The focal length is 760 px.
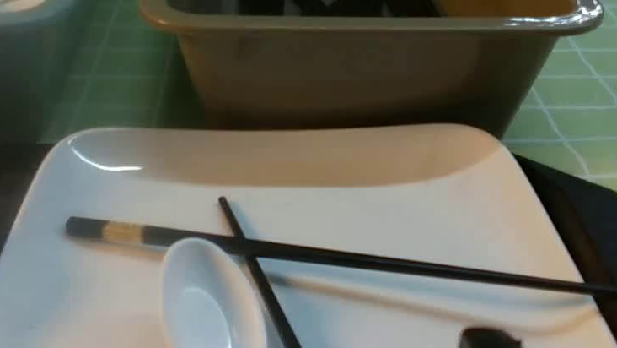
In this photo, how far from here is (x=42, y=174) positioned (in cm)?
36.2

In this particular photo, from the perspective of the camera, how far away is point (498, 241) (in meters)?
0.351

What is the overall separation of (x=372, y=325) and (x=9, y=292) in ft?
0.493

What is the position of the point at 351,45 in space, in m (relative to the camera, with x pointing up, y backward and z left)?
(0.061, -0.363, -0.021)

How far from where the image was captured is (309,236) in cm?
35.7

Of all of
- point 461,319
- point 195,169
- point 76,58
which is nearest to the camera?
point 461,319

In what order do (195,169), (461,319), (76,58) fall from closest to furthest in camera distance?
(461,319)
(195,169)
(76,58)

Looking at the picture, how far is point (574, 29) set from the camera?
0.359 meters

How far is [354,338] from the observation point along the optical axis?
1.004 ft

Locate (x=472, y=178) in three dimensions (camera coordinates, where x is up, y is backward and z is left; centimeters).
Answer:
(-0.2, -38.5, -8.2)

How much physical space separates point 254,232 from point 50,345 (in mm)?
104

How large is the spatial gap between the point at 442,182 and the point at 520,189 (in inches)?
1.56

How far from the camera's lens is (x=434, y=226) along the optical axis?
1.188ft

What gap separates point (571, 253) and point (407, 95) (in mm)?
115

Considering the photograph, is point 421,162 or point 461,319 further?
point 421,162

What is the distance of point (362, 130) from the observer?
15.80 inches

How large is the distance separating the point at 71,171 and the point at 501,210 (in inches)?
8.25

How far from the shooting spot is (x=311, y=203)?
377 millimetres

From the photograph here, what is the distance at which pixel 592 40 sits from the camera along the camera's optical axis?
1.786ft

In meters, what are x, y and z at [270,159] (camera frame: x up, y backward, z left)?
(0.008, -0.397, 0.020)

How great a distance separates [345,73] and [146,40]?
21.6 centimetres

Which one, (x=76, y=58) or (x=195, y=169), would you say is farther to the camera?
(x=76, y=58)
